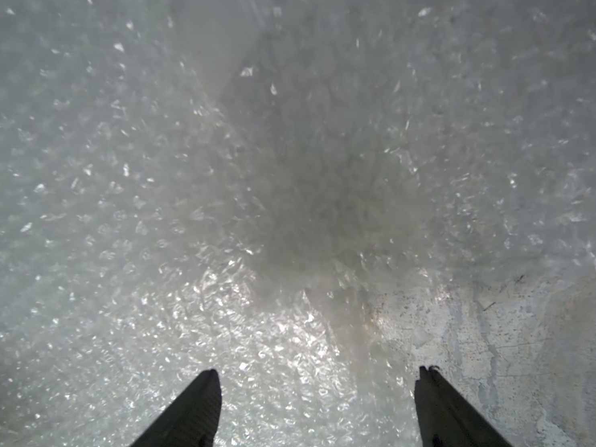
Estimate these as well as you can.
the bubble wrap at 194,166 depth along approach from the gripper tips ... 5.2 cm
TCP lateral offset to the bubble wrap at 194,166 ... 5.0 cm left
